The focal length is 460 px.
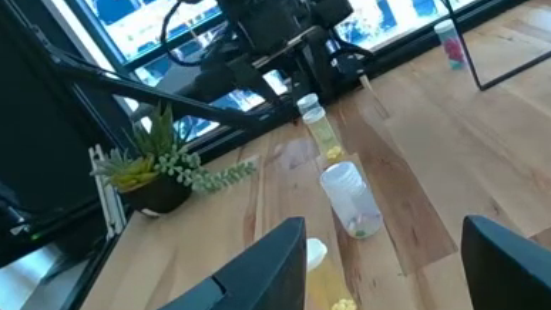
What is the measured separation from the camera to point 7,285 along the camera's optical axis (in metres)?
2.942

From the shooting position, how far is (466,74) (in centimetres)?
55.0

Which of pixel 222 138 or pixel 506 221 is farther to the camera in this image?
pixel 222 138

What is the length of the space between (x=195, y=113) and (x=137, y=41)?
96.93 inches

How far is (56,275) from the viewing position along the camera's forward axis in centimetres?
326.7

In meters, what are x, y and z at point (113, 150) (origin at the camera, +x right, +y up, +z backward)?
(-0.234, 0.007, -0.722)

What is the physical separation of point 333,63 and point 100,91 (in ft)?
1.190

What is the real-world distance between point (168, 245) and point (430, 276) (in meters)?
0.360

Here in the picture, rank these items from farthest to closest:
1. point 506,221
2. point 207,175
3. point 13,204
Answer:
1. point 13,204
2. point 207,175
3. point 506,221

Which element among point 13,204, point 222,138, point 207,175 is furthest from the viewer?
point 13,204

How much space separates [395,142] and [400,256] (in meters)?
0.185

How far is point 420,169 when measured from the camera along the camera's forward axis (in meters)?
0.424

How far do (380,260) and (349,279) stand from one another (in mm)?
28

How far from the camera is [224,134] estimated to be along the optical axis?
30.87 inches

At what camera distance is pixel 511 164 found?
35.6 cm

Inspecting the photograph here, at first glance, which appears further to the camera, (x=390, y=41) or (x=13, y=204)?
(x=13, y=204)

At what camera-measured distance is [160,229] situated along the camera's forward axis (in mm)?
633

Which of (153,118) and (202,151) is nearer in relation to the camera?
(153,118)

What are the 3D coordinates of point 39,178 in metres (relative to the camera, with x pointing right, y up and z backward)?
(-0.902, -0.092, -1.945)

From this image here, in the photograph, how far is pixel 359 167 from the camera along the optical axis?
0.495m

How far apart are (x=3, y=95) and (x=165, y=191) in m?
1.444

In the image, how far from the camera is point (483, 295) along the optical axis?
0.286ft

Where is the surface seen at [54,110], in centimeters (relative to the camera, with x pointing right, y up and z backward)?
(-34.2, 7.0, -78.6)
